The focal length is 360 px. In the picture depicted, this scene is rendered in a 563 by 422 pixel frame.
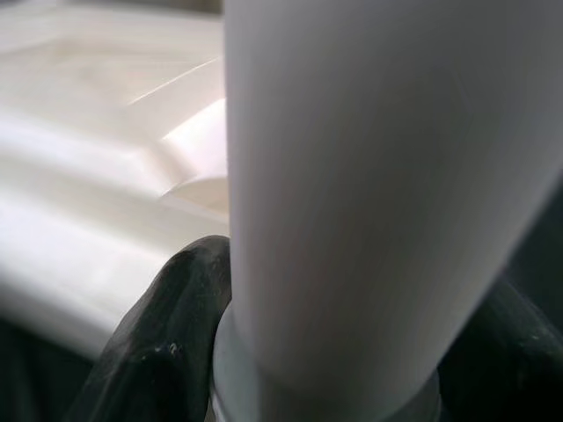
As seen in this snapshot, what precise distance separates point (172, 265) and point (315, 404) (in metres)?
0.036

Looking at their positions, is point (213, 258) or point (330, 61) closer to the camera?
point (330, 61)

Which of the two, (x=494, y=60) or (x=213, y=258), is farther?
(x=213, y=258)

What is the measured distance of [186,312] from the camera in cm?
6.1

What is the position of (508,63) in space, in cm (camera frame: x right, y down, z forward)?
(3.1, -2.0, 4.9)

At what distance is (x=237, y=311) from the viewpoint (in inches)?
2.67

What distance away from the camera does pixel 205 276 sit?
0.221ft

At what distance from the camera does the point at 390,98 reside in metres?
0.050

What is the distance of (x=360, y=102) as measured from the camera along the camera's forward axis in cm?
5.0

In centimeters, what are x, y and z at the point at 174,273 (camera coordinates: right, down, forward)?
(-2.0, 1.3, 6.6)

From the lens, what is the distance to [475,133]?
53 mm

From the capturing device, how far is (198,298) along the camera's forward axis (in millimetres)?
63

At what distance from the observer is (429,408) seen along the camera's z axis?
0.199ft

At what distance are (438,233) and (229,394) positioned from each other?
0.046 metres

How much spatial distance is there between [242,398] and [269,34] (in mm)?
62

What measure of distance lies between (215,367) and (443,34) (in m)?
0.064

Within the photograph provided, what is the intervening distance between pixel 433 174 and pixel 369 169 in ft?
0.034

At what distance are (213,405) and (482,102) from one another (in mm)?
66

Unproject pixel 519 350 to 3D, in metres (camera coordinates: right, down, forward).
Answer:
(0.038, 0.023, 0.057)

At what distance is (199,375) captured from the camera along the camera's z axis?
0.059 metres
